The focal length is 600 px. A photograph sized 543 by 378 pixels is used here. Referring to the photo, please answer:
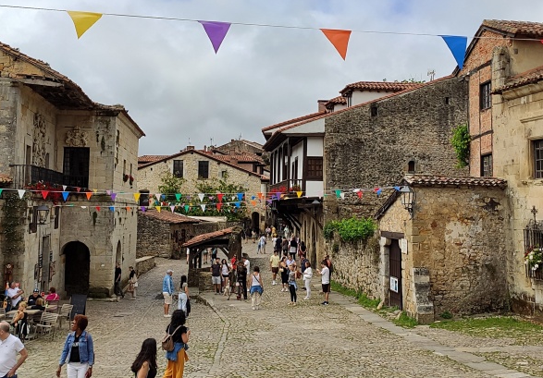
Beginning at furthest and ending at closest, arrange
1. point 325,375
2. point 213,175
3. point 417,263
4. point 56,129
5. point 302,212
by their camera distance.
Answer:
point 213,175 → point 302,212 → point 56,129 → point 417,263 → point 325,375

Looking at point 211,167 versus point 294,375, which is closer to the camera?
point 294,375

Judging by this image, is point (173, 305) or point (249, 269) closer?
point (173, 305)

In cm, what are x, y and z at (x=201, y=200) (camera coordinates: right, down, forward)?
(-547, 86, 4753)

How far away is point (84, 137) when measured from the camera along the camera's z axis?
25312 millimetres

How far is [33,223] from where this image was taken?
20.0m

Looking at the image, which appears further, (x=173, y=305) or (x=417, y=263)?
(x=173, y=305)

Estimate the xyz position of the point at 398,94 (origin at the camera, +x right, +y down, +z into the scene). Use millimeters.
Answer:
(6015, -4470, 28243)

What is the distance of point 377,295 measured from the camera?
20.0 meters

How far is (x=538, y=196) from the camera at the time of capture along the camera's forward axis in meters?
16.0

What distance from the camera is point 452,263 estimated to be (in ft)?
54.7

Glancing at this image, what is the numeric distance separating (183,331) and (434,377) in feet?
14.8

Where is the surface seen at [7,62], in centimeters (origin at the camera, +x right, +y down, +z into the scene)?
(-835, -403, 1937)

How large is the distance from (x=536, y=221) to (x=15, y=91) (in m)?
16.2

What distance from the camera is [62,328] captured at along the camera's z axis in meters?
17.1

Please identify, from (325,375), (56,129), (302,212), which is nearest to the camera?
(325,375)

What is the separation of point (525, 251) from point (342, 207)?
497 inches

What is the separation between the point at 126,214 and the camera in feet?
98.7

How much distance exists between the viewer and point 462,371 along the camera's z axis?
1097 cm

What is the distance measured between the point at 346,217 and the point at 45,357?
17.5 meters

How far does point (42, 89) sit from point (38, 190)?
3780 mm

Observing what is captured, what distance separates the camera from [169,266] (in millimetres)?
38133

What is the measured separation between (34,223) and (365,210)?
14.7 m
